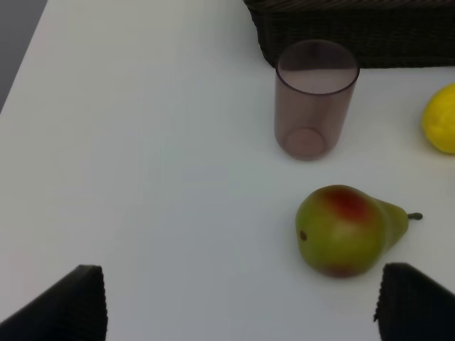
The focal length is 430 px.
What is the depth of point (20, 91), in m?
0.425
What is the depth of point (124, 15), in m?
0.485
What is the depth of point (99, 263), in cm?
32.5
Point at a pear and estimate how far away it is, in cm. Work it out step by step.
Pixel: (346, 227)
Edges: (335, 276), (367, 195)
Span in the image = √((367 - 335)² + (276 - 195)²) = 87 px
Actual span ≈ 5.8 cm
Distance from the camera = focal length × actual span / span in the image = 430 × 5.8 / 87 = 28.7 cm
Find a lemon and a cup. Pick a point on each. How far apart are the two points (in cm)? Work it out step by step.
Lemon: pixel (438, 120), depth ≈ 34.9 cm
Cup: pixel (318, 71), depth ≈ 34.4 cm
Difference across the image ≈ 10.4 cm
Depth difference = 34.9 - 34.4 = 0.5 cm
Straight-line distance = √(difference across the image² + depth difference²) = √(10.4² + 0.5²) = 10.4 cm
